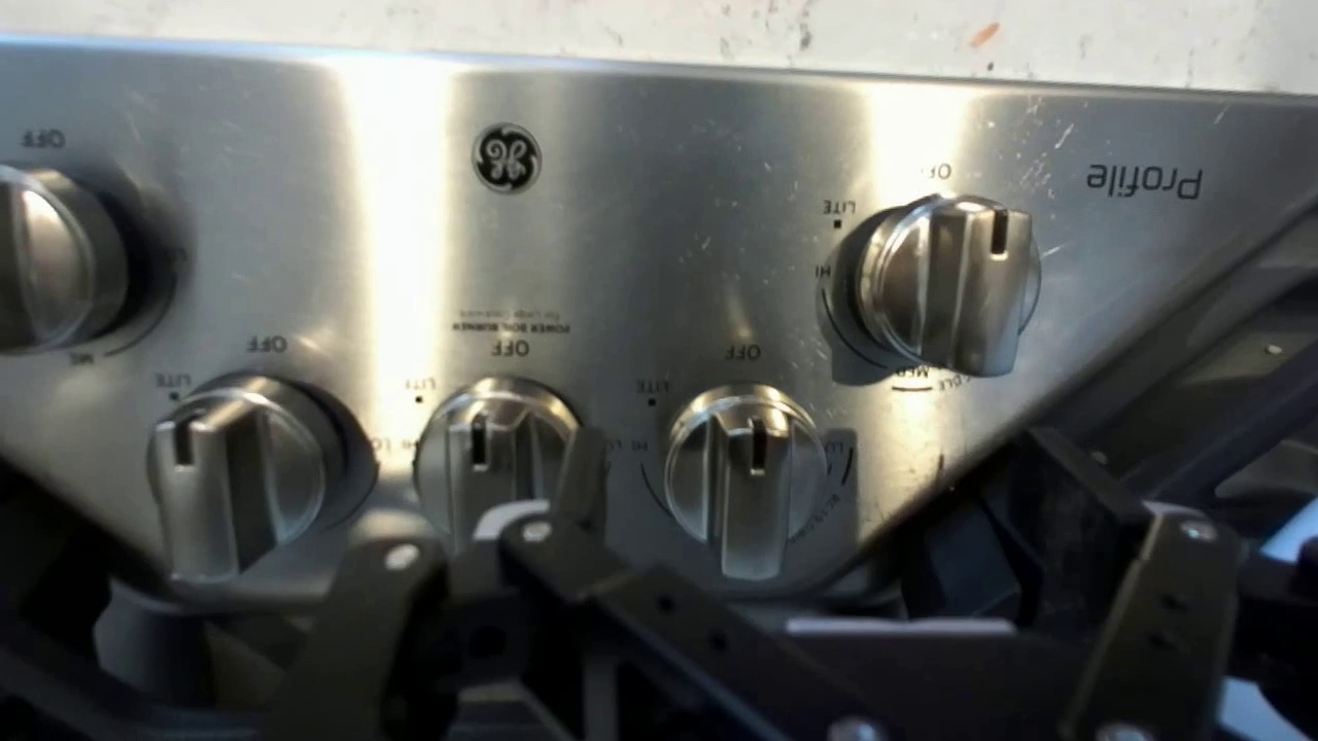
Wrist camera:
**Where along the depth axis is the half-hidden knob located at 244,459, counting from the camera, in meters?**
0.169 m

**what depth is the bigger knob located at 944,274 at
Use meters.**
0.171 m

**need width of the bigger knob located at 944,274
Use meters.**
0.041 m

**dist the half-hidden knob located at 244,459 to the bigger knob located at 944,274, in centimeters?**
16.2 cm

